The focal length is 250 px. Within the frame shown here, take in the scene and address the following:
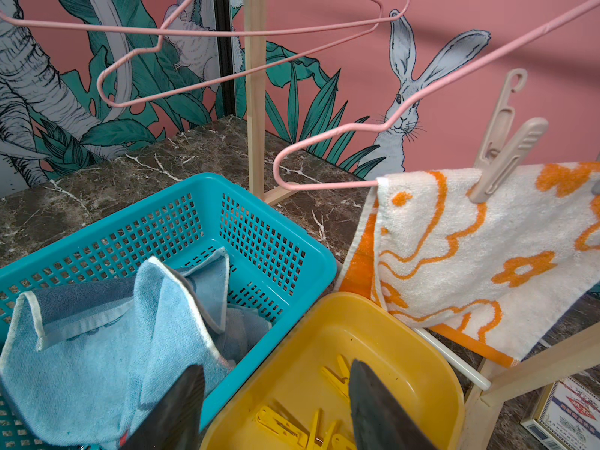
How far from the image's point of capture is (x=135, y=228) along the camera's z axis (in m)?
0.323

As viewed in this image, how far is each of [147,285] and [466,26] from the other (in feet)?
1.886

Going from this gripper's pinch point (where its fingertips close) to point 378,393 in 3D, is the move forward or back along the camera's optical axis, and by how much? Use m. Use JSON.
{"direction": "back", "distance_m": 0.017}

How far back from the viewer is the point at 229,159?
62.5 cm

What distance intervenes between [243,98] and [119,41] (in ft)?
1.139

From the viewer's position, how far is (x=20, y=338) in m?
0.237

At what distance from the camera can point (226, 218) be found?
1.317 feet

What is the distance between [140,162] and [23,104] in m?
0.220

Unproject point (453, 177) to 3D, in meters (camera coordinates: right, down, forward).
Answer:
(0.105, -0.031, 0.190)

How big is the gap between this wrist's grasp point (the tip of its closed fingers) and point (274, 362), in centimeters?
17.9

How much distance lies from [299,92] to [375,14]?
22.6 cm

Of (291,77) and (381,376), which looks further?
(291,77)

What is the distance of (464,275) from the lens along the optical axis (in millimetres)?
252

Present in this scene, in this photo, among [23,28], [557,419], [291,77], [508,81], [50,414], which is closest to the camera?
[508,81]

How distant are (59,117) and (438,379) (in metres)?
0.792

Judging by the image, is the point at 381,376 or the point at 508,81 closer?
the point at 508,81

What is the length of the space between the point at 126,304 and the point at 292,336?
229mm

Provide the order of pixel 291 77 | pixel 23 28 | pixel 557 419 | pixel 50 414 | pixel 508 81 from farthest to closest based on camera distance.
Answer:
pixel 291 77 > pixel 23 28 > pixel 557 419 > pixel 50 414 > pixel 508 81

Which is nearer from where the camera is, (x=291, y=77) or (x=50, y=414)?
(x=50, y=414)

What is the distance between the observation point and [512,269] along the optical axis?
0.268 meters

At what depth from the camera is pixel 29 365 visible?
22.8 centimetres

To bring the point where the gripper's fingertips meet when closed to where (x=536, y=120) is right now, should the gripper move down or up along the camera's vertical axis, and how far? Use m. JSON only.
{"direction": "up", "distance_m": 0.110}

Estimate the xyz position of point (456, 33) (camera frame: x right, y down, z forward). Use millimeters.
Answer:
(251, -292, 451)

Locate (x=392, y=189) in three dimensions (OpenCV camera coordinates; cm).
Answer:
(6.4, -2.3, 18.7)

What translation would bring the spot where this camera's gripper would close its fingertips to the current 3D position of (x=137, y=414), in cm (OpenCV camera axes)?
(-11.6, 8.3, 8.4)

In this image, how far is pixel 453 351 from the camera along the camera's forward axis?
0.359 meters

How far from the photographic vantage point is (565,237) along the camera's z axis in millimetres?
239
